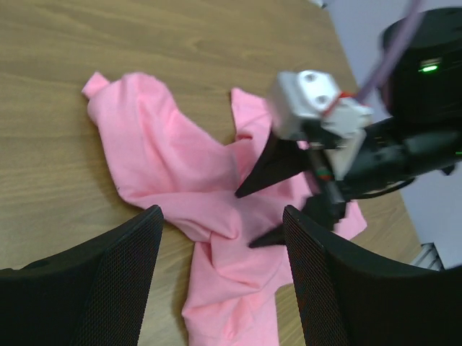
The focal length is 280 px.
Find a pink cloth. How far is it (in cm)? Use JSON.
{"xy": [166, 163], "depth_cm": 28.6}
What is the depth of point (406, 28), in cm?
18.3
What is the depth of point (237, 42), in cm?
47.5
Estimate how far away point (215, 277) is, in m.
0.283
